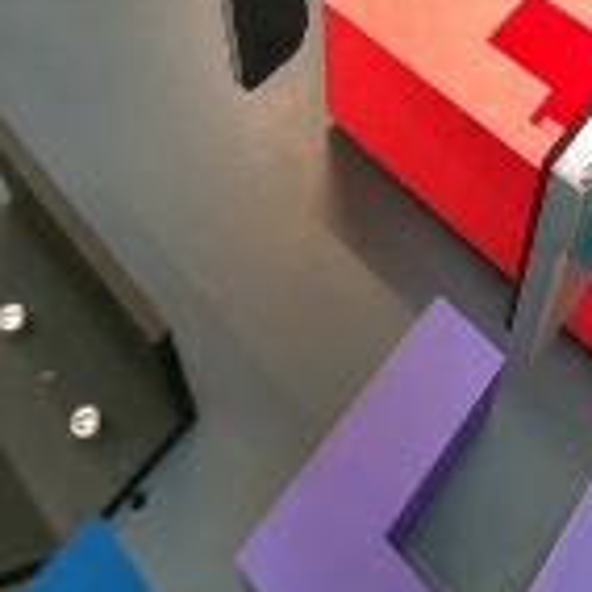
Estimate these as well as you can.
The estimated depth of pixel (x=210, y=10) from the camera is fourteen inches.
In the depth comparison of pixel (x=252, y=360) and pixel (x=414, y=556), the closer one is pixel (x=414, y=556).
Pixel (x=139, y=106) is at a depth of thirteen inches.
From pixel (x=573, y=227) to pixel (x=414, y=556) it is six inches.
The camera sees pixel (x=573, y=227) at a depth of four inches.
Checking pixel (x=47, y=260) against pixel (x=118, y=64), the one with less depth is pixel (x=47, y=260).
